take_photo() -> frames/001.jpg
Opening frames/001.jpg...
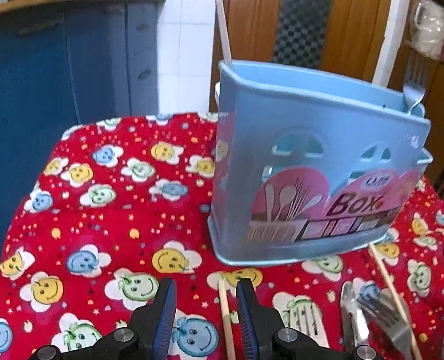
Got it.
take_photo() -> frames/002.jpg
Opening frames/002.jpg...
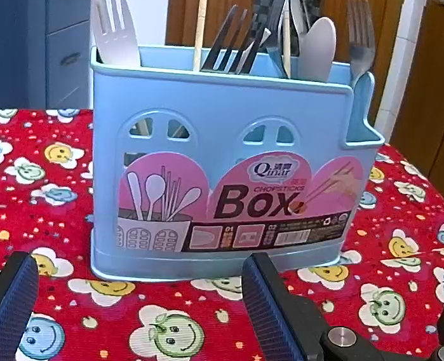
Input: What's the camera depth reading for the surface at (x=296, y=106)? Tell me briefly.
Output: I'd estimate 209 mm.
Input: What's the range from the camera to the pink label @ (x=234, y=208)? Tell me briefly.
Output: Estimated at 231 mm.
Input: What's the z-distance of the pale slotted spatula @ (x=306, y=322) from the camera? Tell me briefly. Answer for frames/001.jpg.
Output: I'd say 151 mm.
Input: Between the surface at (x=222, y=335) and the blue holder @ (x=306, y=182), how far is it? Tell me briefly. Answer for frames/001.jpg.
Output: The distance is about 109 mm.
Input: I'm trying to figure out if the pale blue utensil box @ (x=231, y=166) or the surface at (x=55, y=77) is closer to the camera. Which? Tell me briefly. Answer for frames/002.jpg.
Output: The closer one is the pale blue utensil box @ (x=231, y=166).
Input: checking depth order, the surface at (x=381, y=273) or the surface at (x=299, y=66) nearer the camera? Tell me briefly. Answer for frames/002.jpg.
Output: The surface at (x=299, y=66) is nearer.
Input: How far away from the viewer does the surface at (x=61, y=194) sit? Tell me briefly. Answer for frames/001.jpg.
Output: Depth: 246 mm.
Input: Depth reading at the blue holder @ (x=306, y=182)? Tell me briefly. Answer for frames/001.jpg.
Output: 153 mm or so.
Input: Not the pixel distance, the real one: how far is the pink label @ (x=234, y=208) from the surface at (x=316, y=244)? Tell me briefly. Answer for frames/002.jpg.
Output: Around 83 mm, point to point.
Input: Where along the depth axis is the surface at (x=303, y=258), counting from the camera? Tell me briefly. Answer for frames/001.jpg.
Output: Estimated at 203 mm.
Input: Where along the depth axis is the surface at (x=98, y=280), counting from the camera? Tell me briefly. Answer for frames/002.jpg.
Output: Around 224 mm.
